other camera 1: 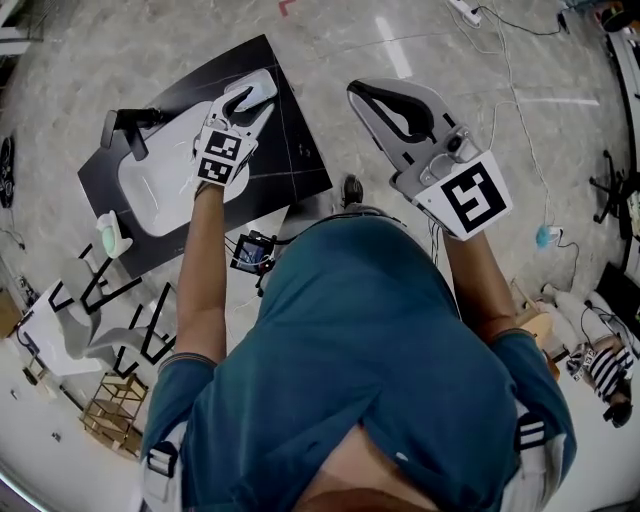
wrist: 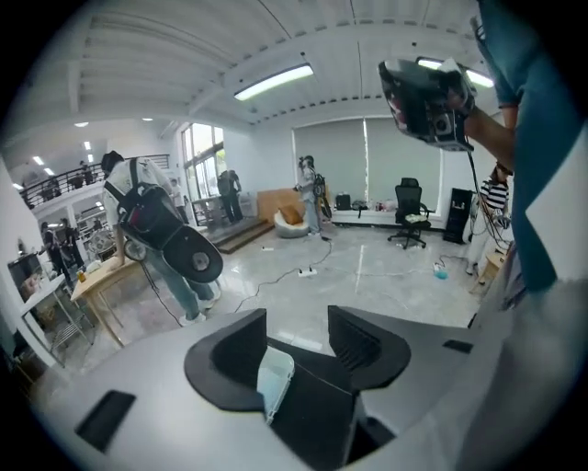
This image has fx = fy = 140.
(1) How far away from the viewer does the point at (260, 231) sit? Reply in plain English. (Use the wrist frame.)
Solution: It's roughly 3.18 m from the lens.
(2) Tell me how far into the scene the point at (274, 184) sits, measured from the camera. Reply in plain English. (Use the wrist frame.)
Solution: I'd estimate 3.62 m.
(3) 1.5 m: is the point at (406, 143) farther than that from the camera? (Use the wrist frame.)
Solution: yes
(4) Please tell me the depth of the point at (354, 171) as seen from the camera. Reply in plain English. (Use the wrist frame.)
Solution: Looks like 2.90 m.
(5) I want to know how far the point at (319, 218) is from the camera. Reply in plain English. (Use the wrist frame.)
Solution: Roughly 2.79 m.
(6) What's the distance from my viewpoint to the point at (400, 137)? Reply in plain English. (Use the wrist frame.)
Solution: It's 2.20 m away.
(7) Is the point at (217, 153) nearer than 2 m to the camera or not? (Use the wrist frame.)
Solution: no
